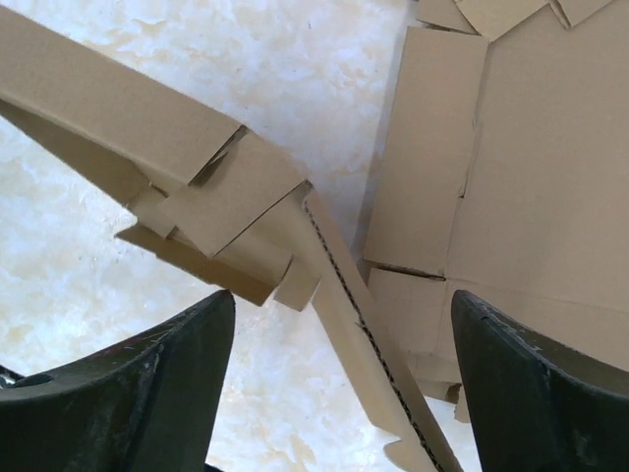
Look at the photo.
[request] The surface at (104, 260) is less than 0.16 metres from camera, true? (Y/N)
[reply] N
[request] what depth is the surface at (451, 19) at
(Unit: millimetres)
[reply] 307 millimetres
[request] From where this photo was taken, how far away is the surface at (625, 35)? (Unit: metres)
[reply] 0.295 metres
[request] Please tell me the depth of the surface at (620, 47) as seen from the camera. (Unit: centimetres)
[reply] 29.6 centimetres
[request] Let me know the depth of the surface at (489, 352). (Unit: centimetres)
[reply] 10.7 centimetres
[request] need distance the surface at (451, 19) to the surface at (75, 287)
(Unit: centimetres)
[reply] 36.5 centimetres
